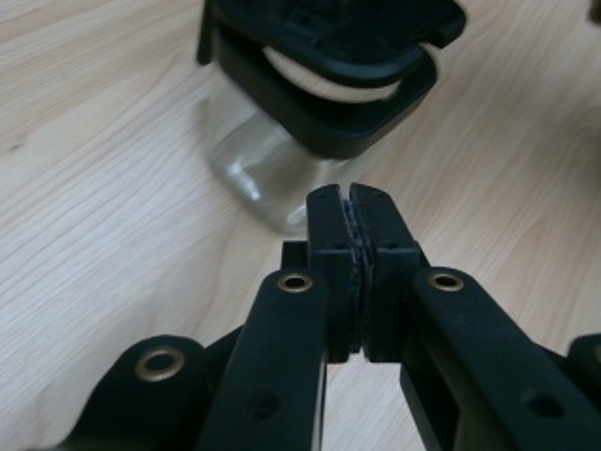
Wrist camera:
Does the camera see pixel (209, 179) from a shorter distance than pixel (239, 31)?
No

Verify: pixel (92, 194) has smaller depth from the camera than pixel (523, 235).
Yes

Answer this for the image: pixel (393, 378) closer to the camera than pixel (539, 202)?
Yes

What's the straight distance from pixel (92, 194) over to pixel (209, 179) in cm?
approx 5.4 cm

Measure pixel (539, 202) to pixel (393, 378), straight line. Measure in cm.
16.1 cm

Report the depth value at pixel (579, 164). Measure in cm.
Approximately 28.8 cm.

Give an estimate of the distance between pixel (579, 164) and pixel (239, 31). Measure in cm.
My estimate is 26.9 cm.

